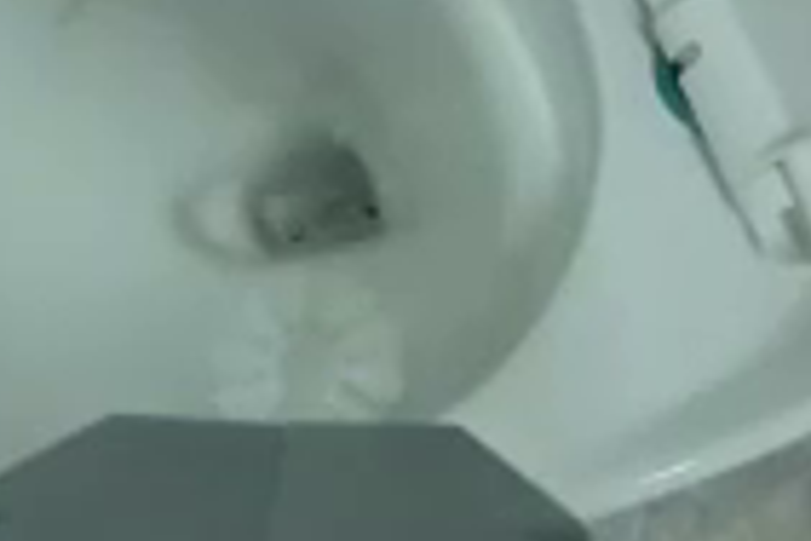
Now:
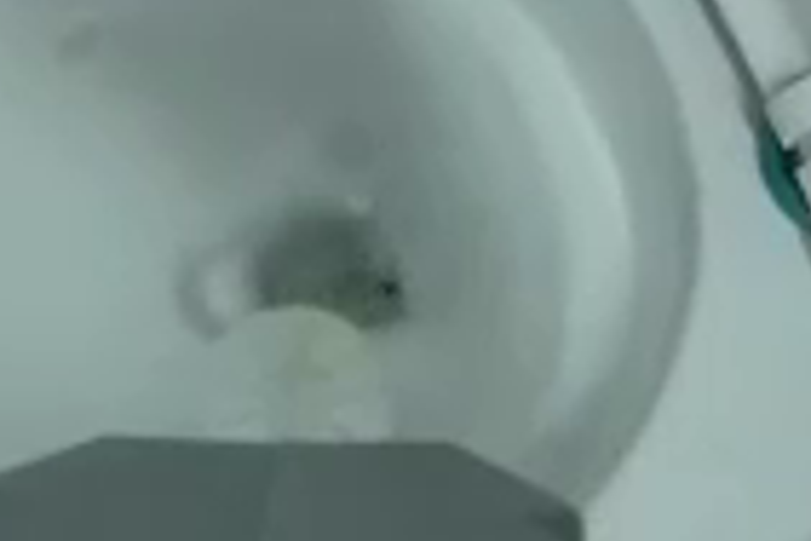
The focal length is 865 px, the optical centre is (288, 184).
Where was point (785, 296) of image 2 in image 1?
[679, 186]
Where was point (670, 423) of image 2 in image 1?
[575, 295]
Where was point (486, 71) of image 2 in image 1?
[432, 9]
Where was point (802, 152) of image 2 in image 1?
[682, 63]
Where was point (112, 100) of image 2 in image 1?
[108, 54]
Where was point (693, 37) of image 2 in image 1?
out of view
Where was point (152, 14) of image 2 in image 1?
out of view
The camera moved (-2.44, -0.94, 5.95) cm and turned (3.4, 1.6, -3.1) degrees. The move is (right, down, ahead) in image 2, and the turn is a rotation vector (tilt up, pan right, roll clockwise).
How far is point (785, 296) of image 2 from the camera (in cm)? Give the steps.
In image 1: (679, 186)
Lens distortion: too large to triangulate
Depth by eye ~ 27.1 cm
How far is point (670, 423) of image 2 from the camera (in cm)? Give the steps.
In image 1: (575, 295)
Lens distortion: too large to triangulate
Depth by eye ~ 25.9 cm
